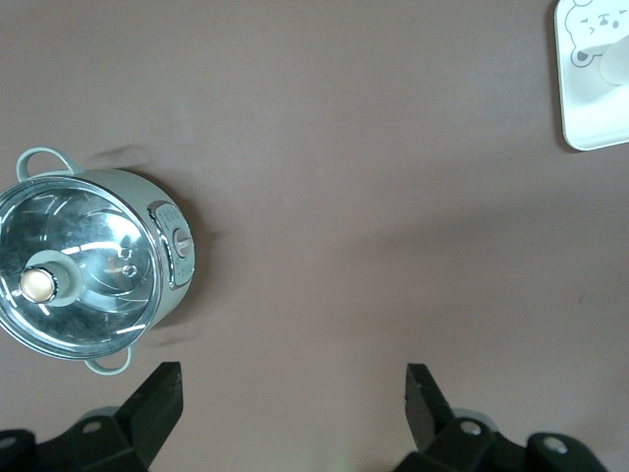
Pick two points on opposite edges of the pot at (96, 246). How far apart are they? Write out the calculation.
Real span ≈ 26.5 cm
Edge pixels: (54, 356), (119, 170)
Span in pixels = √((119 - 54)² + (356 - 170)²) = 197 px
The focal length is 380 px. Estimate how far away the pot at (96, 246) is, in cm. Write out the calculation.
Distance = focal length · real span / span in pixels = 380 · 26.5 / 197 = 51.1 cm
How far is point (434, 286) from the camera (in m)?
0.61
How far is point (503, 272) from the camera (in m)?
0.60
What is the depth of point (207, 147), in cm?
57.5
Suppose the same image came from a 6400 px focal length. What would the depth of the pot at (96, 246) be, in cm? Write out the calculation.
Distance = focal length · real span / span in pixels = 6400 · 26.5 / 197 = 860.9 cm
